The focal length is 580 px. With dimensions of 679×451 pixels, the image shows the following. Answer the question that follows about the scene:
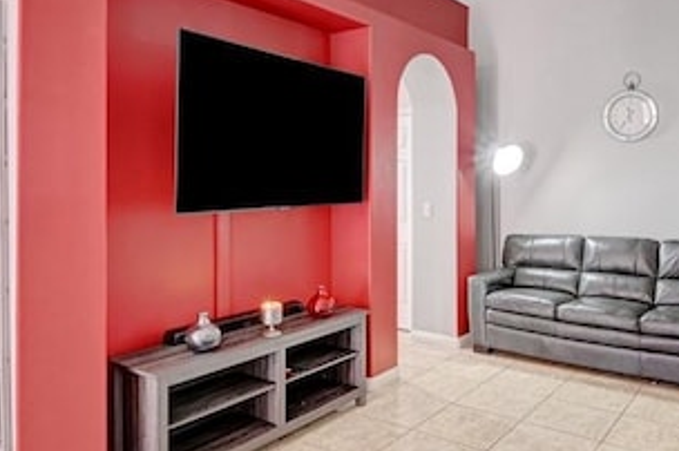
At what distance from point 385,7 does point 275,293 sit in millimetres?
2160

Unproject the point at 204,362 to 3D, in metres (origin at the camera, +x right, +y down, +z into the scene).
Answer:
(-0.57, 0.58, 2.64)

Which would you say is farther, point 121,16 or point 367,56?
point 367,56

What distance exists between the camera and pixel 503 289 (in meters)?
4.47

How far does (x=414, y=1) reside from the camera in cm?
435

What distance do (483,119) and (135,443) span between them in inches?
150

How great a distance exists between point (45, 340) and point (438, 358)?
2.91 metres

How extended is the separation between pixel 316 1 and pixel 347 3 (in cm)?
27

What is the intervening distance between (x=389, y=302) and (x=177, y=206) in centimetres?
172

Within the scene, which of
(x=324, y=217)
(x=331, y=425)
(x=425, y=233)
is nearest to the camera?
(x=331, y=425)

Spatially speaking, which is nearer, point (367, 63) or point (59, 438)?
point (59, 438)

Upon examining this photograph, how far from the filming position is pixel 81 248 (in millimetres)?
2261

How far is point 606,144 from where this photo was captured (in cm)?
445

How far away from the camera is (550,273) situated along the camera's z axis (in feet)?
14.5

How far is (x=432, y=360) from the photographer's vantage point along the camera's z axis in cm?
434

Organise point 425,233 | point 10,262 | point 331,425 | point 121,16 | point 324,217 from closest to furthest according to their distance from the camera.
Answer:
point 10,262, point 121,16, point 331,425, point 324,217, point 425,233

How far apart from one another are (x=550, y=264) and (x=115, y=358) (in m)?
3.26

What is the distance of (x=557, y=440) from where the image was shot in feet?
9.77

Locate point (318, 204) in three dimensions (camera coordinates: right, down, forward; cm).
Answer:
(-10, -14, 333)

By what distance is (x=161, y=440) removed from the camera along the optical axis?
2.49m

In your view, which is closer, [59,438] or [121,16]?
[59,438]

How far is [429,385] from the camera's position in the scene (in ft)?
12.6

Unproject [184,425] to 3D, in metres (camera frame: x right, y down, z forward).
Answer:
(-0.67, 0.88, 2.73)
